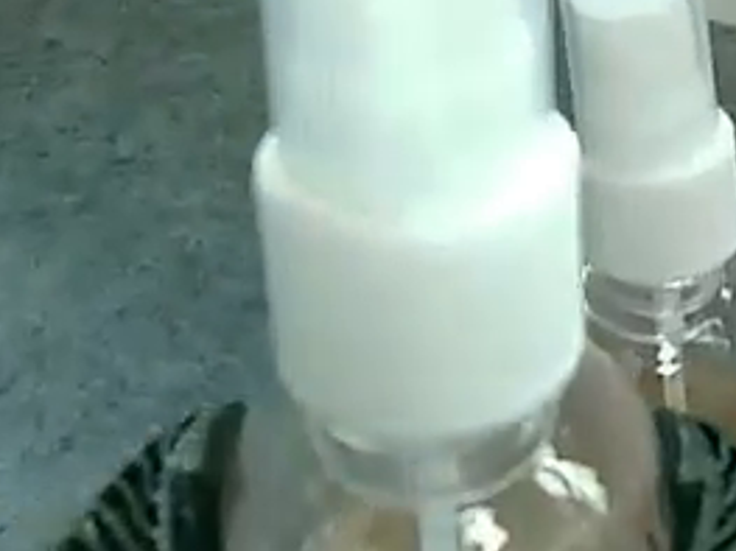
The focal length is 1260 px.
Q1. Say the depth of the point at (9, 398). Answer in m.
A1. 0.295 meters

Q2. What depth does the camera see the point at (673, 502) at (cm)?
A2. 10.6 centimeters

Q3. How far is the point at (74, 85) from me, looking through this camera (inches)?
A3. 14.2 inches

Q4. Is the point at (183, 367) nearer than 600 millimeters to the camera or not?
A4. Yes

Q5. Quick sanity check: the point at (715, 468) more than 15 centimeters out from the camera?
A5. No

